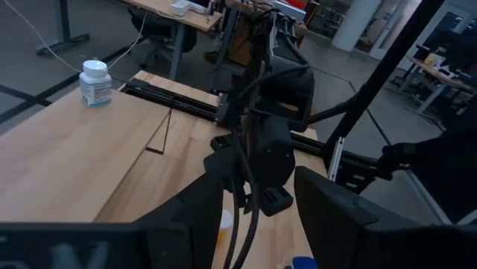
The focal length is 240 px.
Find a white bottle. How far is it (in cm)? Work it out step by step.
Position in the image: (95, 78)
Endpoints: (95, 60), (95, 107)
Apparent size = 107 - 60 = 47 px
Real size ≈ 9.1 cm
Distance = focal length * real size / apparent size = 240 * 9.1 / 47 = 46.5 cm
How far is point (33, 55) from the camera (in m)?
2.339
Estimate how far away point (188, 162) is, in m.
0.661
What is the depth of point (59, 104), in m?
0.457
